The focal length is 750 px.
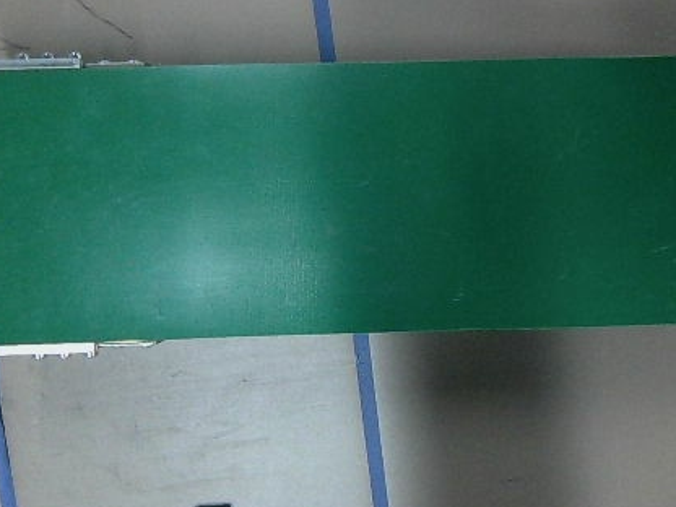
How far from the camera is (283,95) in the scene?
1.360 feet

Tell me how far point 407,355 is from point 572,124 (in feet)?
0.598

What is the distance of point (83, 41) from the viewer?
0.489 m

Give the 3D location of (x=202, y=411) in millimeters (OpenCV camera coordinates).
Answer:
(-88, 103, 501)

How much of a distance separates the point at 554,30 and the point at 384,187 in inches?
6.50

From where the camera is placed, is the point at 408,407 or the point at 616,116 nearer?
the point at 616,116

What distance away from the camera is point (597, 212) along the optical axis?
0.409 metres

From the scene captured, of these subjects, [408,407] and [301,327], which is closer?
[301,327]

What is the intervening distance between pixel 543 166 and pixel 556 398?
167 millimetres

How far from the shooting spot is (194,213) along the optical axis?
0.421m

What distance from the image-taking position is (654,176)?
1.331 ft

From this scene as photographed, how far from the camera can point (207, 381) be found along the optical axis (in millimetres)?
500

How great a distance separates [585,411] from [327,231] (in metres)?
0.217

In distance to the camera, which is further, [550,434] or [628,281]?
[550,434]

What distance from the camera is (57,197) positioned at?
1.391 ft

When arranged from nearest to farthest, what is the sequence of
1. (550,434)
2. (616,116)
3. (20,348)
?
(616,116)
(20,348)
(550,434)

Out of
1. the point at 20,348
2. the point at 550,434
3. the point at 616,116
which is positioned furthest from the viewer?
the point at 550,434

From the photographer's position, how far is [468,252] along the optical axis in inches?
16.31

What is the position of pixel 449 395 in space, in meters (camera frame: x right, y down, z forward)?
(0.073, 0.093, 0.491)

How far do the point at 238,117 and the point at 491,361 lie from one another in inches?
8.82

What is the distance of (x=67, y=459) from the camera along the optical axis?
1.670 ft

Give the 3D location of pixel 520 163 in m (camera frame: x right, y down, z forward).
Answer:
(0.101, -0.050, 0.410)

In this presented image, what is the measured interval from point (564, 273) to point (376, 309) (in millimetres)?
107
